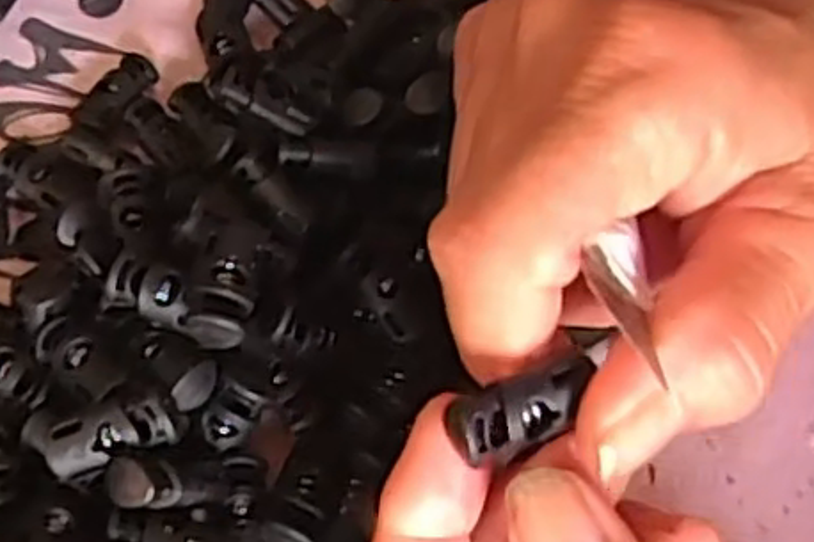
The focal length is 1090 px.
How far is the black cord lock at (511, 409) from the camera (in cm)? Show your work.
Edge pixels: (445, 430), (598, 366)
Physical size ≈ 2.9 cm
Size in the image = √((598 − 445)² + (430 − 366)²) = 166 px
Distance from the camera = focal length × physical size / size in the image = 1090 × 2.9 / 166 = 19.0 cm
